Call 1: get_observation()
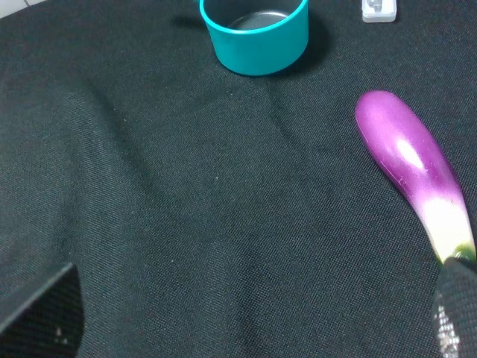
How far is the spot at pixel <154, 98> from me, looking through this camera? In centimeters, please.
Around 49.2cm
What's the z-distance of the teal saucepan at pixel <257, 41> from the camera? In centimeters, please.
Around 44.6cm
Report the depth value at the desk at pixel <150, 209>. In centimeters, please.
Around 41.6cm
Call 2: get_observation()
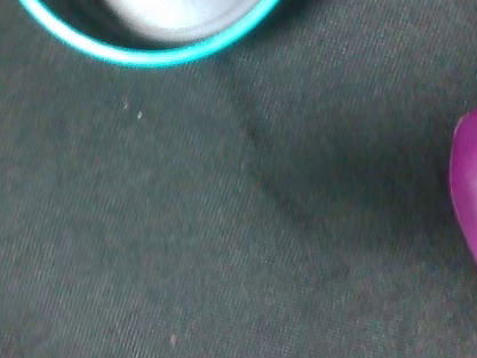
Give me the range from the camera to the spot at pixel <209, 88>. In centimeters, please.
Around 30.9cm
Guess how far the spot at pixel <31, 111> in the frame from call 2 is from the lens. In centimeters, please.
Around 31.0cm
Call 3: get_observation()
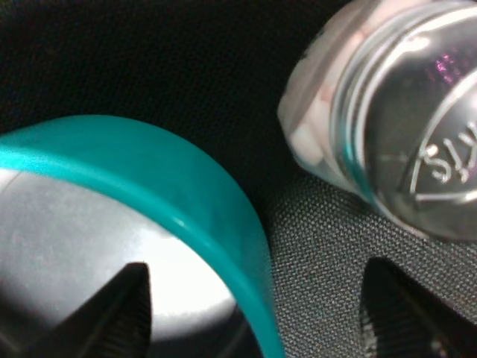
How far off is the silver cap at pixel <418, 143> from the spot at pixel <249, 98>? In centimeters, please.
Around 8.6cm
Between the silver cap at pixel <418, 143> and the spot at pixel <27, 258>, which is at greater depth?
The spot at pixel <27, 258>
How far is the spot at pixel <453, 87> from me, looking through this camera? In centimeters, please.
Around 5.6cm
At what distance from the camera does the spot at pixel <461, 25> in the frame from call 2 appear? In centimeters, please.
Around 30.7cm
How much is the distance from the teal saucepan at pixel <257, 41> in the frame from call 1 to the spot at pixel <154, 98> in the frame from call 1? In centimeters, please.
Around 12.9cm
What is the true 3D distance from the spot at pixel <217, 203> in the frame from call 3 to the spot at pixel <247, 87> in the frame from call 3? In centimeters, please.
Around 4.6cm
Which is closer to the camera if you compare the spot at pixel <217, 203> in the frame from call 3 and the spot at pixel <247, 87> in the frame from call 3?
The spot at pixel <217, 203> in the frame from call 3
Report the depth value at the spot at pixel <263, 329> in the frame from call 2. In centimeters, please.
Around 33.0cm
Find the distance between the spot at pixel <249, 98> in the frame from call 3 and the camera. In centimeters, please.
Around 14.0cm
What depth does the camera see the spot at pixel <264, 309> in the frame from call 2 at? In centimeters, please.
Around 32.8cm
